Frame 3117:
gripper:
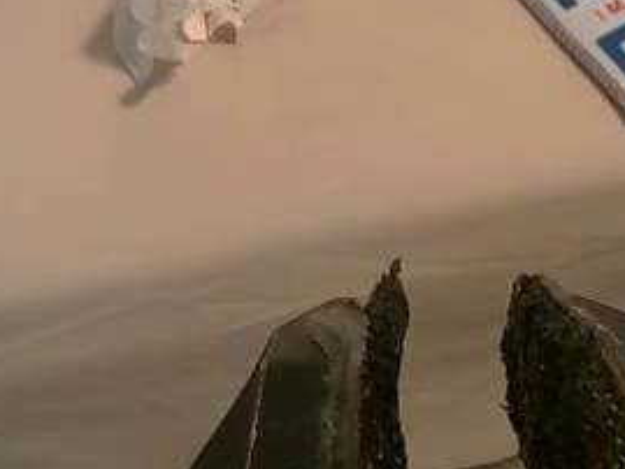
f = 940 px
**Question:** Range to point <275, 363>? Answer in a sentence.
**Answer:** I'd say 8.1 centimetres.

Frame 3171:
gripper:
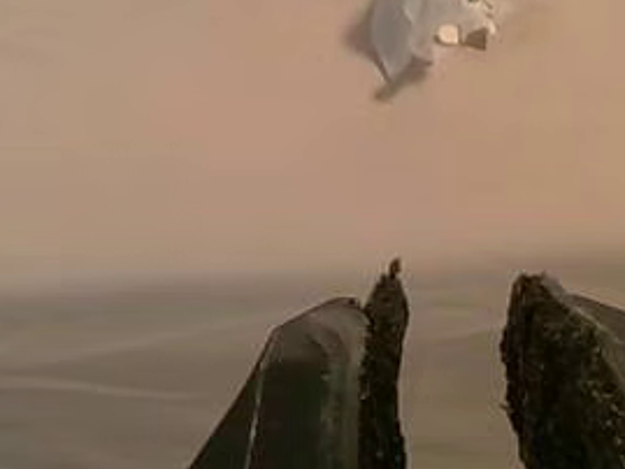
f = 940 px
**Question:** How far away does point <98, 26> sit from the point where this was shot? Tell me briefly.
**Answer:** Maybe 40.5 centimetres.

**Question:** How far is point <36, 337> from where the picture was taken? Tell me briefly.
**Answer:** Close to 37.5 centimetres.

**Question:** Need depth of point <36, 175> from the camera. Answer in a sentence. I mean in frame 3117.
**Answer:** Point <36, 175> sits about 37.4 centimetres away.

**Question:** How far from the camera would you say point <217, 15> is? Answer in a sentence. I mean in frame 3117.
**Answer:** The depth is 40.6 centimetres.

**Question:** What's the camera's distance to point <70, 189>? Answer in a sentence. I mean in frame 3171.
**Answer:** It's 37.0 centimetres away.

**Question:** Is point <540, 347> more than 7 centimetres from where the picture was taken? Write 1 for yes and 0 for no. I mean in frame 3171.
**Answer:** 1

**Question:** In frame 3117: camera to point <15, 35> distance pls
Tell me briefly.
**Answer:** Close to 40.3 centimetres.

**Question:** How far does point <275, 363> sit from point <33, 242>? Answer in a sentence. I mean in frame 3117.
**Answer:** It's about 29.9 centimetres.

